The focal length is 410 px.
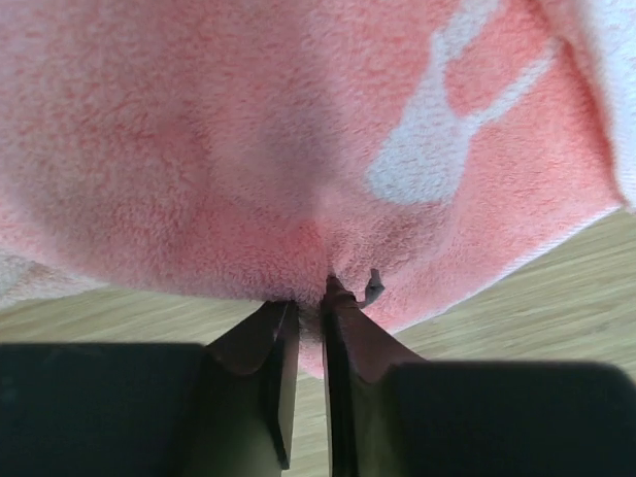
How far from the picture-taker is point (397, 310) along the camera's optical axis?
15.3 cm

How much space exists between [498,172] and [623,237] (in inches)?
2.66

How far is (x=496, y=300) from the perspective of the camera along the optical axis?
0.541ft

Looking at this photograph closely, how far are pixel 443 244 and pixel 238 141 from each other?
7.7cm

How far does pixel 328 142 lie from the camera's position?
0.397ft

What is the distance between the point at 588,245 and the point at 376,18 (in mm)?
118

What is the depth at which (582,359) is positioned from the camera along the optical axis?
19.0cm

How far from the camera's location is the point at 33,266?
0.426 ft

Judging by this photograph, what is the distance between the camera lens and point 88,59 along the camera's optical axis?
0.343ft

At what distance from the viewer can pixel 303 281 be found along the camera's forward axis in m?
0.13

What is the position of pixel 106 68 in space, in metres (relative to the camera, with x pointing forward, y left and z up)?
(0.106, 0.056, 0.045)

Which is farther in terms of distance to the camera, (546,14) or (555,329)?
(555,329)

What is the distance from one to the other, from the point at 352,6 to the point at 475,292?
0.354ft

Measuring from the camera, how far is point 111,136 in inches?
4.55

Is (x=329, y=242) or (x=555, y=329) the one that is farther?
(x=555, y=329)

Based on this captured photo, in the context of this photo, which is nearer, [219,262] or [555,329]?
[219,262]

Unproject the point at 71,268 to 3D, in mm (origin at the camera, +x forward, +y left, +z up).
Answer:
(129, 79, -10)

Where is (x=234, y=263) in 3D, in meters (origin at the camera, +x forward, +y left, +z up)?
(0.131, 0.027, -0.008)

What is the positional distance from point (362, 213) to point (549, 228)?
66 millimetres

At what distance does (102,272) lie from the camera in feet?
0.43

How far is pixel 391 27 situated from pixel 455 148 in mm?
40
